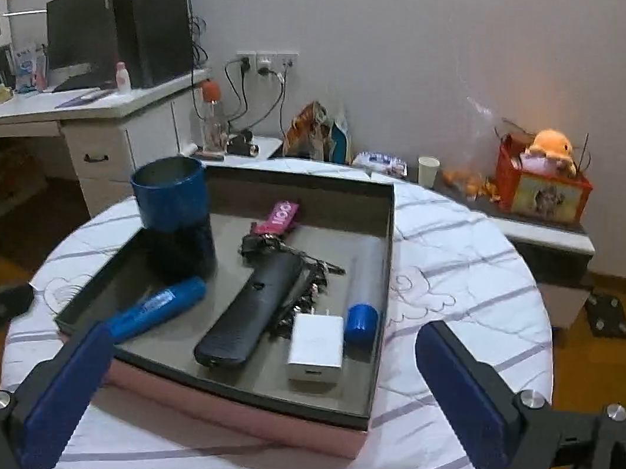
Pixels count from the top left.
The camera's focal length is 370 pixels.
**Where along the depth axis is the blue marker, counting from the camera?
[a] 30.0 cm
[b] 16.5 cm**
[a]

**What would you say the width of the white charger is?
[a] 0.8 cm
[b] 1.8 cm
[c] 3.8 cm
[d] 8.2 cm**
[c]

**For this image, determine the depth of the black remote.
[a] 6.3 cm
[b] 27.6 cm
[c] 3.0 cm
[d] 13.2 cm**
[b]

